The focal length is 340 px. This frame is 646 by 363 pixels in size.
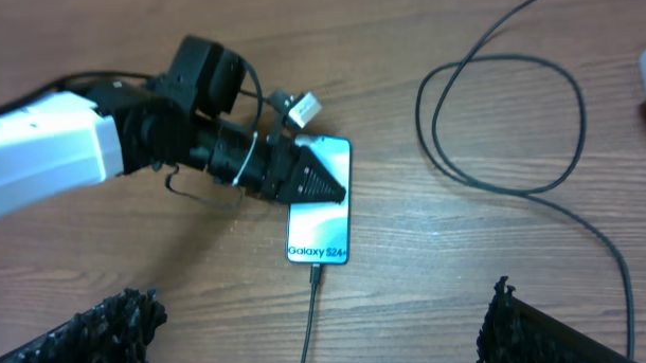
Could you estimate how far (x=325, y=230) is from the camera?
0.418m

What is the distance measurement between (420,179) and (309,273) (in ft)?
0.585

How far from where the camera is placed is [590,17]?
42.3cm

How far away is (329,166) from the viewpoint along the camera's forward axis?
440 mm

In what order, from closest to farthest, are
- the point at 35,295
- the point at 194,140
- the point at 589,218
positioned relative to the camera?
the point at 194,140, the point at 589,218, the point at 35,295

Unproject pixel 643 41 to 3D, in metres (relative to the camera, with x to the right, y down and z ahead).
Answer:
(0.374, -0.163, 0.401)

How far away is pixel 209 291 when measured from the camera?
1.465 feet

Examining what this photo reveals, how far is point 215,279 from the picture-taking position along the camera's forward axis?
44.9 centimetres

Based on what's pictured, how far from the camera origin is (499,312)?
8.9 centimetres

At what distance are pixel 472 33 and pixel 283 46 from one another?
27.0 cm

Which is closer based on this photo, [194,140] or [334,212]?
[194,140]

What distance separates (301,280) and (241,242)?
9.6 cm

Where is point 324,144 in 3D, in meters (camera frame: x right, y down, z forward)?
(0.002, -0.048, 0.449)

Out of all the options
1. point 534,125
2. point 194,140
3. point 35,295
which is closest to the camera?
point 194,140

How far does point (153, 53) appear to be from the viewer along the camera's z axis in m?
0.591

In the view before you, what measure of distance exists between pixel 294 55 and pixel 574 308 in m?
0.469

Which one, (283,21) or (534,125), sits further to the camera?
(283,21)

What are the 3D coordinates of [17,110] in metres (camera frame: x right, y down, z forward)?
(-0.203, -0.047, 0.226)

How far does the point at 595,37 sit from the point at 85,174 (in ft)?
1.824

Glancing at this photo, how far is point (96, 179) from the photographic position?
25.0cm

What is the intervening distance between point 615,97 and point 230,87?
431 mm

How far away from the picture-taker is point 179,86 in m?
0.319

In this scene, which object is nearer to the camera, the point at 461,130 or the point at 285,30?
the point at 461,130
